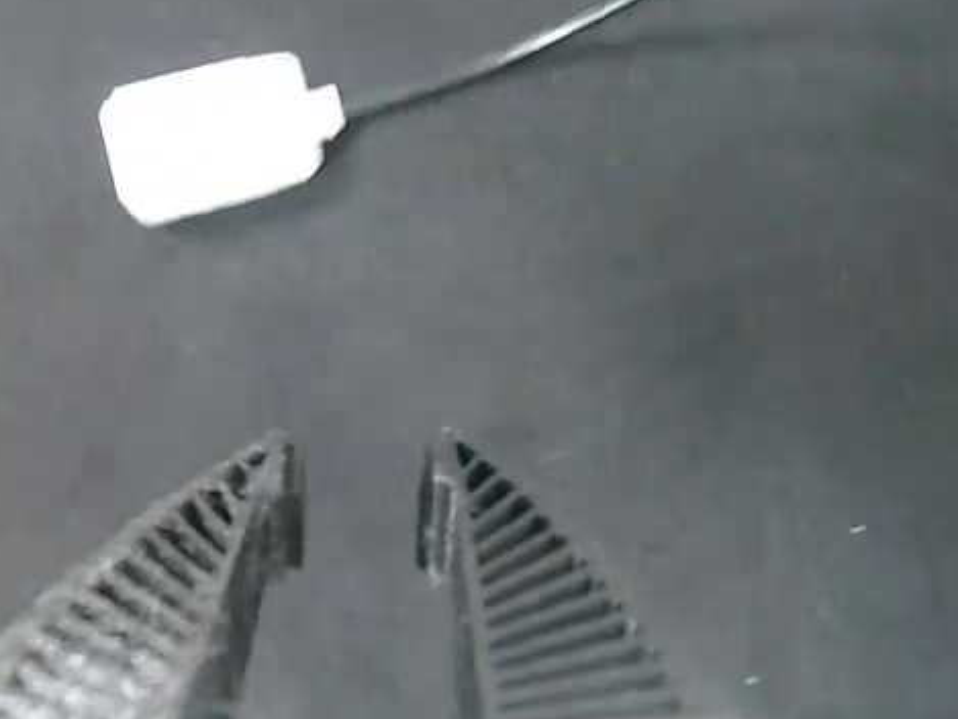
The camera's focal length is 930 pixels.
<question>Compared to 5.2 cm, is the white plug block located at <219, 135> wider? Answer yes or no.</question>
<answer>no</answer>
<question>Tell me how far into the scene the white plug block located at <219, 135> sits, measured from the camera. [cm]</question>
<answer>approx. 22.4 cm</answer>
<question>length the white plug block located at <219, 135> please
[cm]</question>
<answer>approx. 5.8 cm</answer>
